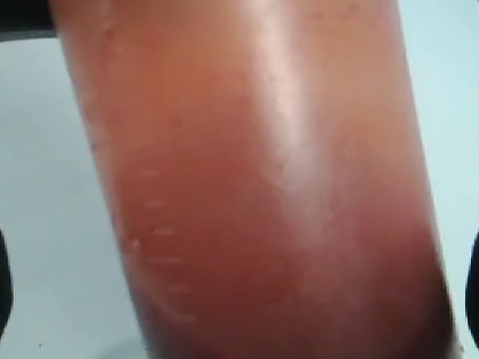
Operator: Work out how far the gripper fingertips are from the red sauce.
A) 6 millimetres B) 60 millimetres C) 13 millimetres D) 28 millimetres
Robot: B
